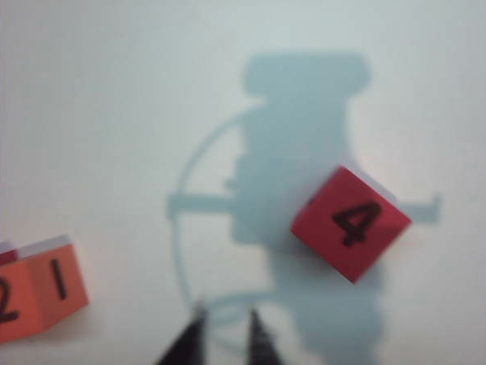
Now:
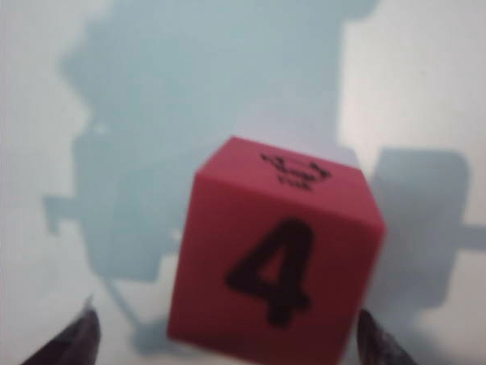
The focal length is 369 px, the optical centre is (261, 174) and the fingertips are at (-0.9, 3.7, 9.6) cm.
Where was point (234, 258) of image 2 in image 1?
[341, 208]
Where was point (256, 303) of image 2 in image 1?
[341, 232]
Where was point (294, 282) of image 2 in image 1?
[363, 228]
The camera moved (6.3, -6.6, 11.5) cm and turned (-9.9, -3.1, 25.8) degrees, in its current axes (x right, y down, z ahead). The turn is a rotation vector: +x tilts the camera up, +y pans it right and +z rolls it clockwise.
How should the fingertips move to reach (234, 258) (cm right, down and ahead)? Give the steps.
In image 1: (341, 208)
Lens distortion: small
Without the rotation = (341, 208) rotated by (9.9, 3.1, -25.8) degrees = (355, 103)
Disparity in y = 103 - 258 = -155 px
Pixels from centre = 103 - 174 = -71 px
Depth = (focal length × move down - pixels from centre × move ahead) / disparity = (369 × (-6.6) - (-71) × 11.5) / (-155) = (-2435.4 - (-816.5)) / (-155) = -1618.9 / (-155) = 10.4 cm
Right of the camera = (x - centre x) × depth / focal length = (234 - 261) × 10.4 / 369 = -0.8 cm
Down from the camera = (y - centre y) × depth / focal length = (258 - 174) × 10.4 / 369 = 2.4 cm
From the fingertips = (right, down, depth) - fingertips = (-0.8, 2.4, 10.4) - (-0.9, 3.7, 9.6) = (0.1, -1.3, 0.8) cm
Between the fingers? maybe
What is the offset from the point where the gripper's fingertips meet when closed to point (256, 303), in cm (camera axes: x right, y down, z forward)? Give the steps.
In image 1: (341, 232)
Lens distortion: small
Without the rotation = (341, 232) rotated by (9.9, 3.1, -25.8) degrees = (365, 125)
Disparity in y = 125 - 303 = -178 px
Pixels from centre = 125 - 174 = -49 px
Depth = (focal length × move down - pixels from centre × move ahead) / disparity = (369 × (-6.6) - (-49) × 11.5) / (-178) = (-2435.4 - (-563.5)) / (-178) = -1871.9 / (-178) = 10.5 cm
Right of the camera = (x - centre x) × depth / focal length = (256 - 261) × 10.5 / 369 = -0.1 cm
Down from the camera = (y - centre y) × depth / focal length = (303 - 174) × 10.5 / 369 = 3.7 cm
From the fingertips = (right, down, depth) - fingertips = (-0.1, 3.7, 10.5) - (-0.9, 3.7, 9.6) = (0.8, 0.0, 0.9) cm
Between the fingers? maybe
